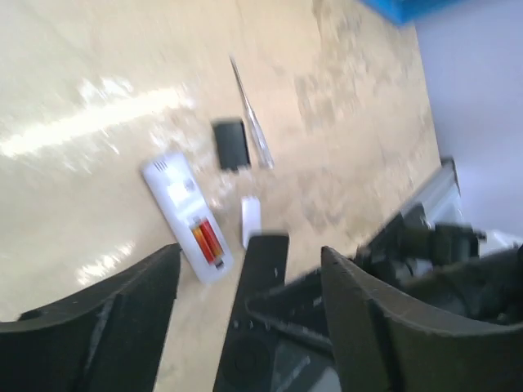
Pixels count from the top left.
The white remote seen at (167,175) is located 18 centimetres from the end effector's fingertips.
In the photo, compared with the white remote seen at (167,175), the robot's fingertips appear lower.
